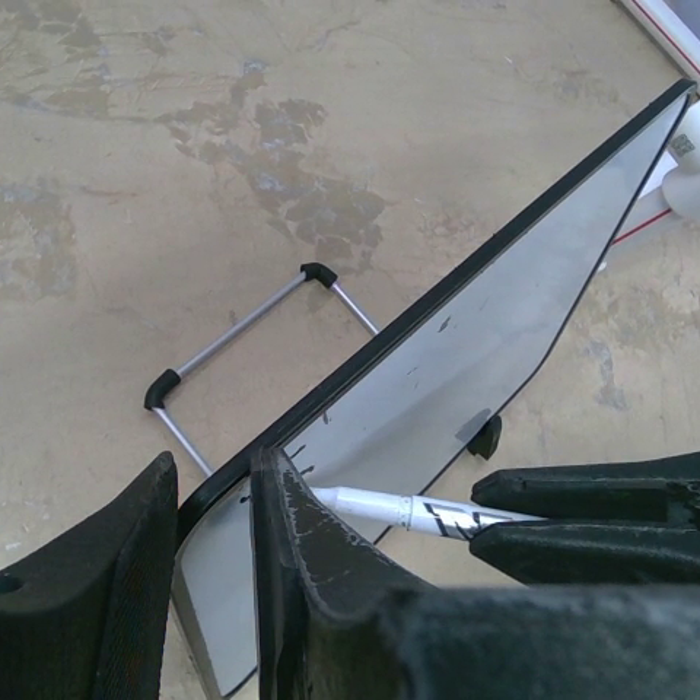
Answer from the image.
For the fingers to line up with the thin metal leg located at [159, 411], the hand should shift 2 in to the left.
Lining my fingers up with the white marker located at [446, 518] takes a sideways move of 2 in to the right.
Measured along the approach axis, the fingertips are short of the thin metal leg located at [159, 411] by 5 in.
From where the picture was taken, the white marker located at [446, 518] is about 7 in away.
